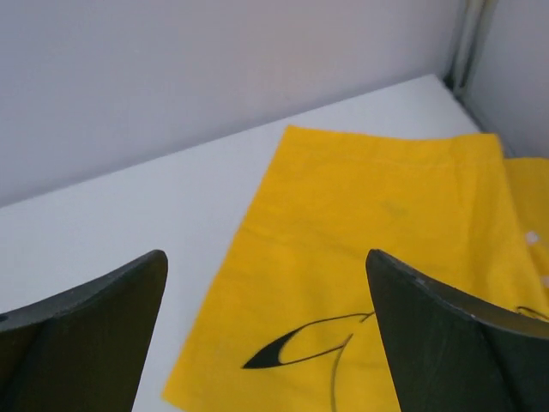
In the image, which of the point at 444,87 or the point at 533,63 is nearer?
the point at 533,63

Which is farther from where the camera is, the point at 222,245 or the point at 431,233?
the point at 222,245

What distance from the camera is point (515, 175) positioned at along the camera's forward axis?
0.371m

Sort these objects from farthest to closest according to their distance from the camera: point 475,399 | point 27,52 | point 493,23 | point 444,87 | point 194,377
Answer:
point 444,87 > point 493,23 > point 27,52 > point 194,377 > point 475,399

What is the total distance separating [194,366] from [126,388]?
0.268 metres

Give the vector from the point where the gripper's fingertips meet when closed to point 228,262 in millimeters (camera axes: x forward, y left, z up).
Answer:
(257, 51, -44)

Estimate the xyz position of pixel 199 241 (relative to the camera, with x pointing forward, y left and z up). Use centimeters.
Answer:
(43.4, 9.7, -4.2)

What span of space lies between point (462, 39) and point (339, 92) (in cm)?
17.6

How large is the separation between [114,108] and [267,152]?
0.711ft

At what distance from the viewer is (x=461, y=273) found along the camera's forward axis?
334 mm

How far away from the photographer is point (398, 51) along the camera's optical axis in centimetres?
45.5

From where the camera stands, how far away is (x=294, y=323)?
1.143 ft

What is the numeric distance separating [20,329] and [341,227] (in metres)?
0.350

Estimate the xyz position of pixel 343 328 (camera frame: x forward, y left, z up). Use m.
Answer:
(0.334, -0.069, -0.119)

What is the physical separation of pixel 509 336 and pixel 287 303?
0.311 metres

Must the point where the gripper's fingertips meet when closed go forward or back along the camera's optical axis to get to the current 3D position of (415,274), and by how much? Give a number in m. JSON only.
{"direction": "back", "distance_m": 0.039}

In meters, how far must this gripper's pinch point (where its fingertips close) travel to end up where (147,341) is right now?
0.058

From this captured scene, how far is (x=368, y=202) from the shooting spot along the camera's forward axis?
0.399 metres

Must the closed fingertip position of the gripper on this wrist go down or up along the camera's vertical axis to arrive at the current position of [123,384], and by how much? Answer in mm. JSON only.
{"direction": "down", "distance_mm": 35}

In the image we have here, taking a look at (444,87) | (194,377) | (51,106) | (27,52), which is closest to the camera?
(194,377)

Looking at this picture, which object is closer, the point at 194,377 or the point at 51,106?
the point at 194,377

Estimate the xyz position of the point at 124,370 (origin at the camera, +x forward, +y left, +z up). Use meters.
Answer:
(0.106, 0.048, -0.051)

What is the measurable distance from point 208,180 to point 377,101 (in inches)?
10.66

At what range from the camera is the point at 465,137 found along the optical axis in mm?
406

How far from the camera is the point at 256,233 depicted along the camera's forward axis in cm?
41.5

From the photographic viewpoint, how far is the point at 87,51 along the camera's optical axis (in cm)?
38.6

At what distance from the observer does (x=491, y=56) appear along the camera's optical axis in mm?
422
